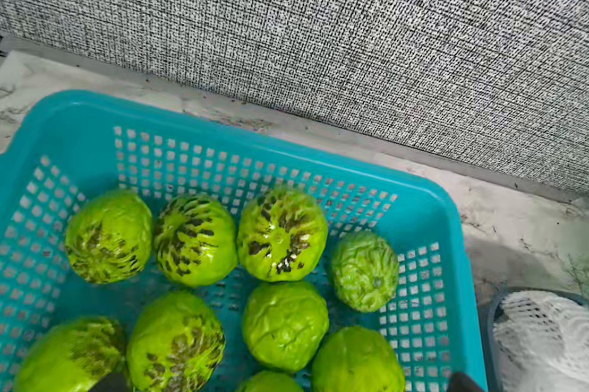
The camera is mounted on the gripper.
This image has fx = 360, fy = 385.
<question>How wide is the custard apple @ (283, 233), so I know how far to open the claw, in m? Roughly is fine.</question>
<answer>Around 0.07m.</answer>
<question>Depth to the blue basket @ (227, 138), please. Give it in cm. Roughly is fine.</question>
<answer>Around 29cm.</answer>
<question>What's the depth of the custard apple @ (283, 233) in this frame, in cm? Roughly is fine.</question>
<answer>Around 28cm.</answer>
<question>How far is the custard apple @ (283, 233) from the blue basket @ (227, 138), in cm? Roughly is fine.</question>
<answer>Around 8cm.</answer>
